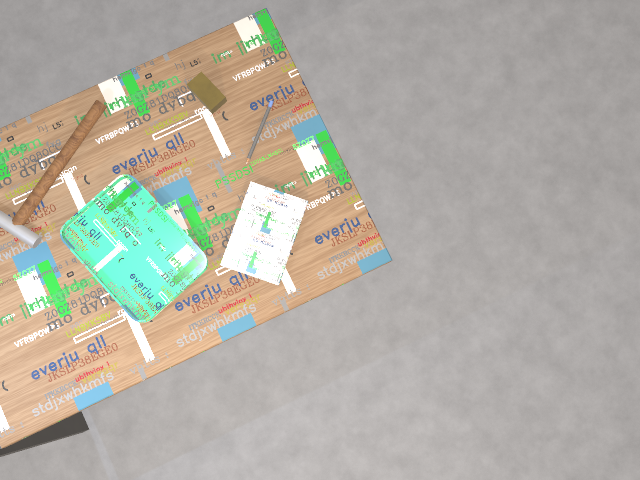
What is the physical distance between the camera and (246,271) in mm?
1650

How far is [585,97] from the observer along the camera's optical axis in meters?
2.42

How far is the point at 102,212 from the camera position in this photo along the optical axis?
1.67 m

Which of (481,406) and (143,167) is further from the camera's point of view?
(481,406)

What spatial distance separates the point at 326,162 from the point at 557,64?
3.458 feet

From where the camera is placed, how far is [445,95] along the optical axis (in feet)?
7.92

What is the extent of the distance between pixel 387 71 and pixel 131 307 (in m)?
1.14

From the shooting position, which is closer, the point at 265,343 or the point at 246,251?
the point at 246,251

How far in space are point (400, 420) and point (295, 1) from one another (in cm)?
122.5

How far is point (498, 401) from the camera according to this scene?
2.29 meters

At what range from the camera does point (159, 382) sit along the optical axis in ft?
7.51

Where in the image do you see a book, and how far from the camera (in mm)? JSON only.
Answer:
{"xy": [264, 233], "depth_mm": 1662}

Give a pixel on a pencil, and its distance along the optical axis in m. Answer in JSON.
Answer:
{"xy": [259, 131], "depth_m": 1.696}

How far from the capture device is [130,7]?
8.018ft

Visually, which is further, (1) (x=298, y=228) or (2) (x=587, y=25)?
(2) (x=587, y=25)

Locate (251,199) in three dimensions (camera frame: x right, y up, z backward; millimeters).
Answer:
(-135, 80, -1671)

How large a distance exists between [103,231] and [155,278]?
0.460ft

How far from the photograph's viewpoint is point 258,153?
5.567 ft

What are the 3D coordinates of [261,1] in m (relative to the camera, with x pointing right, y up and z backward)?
(-0.170, 0.691, -2.450)
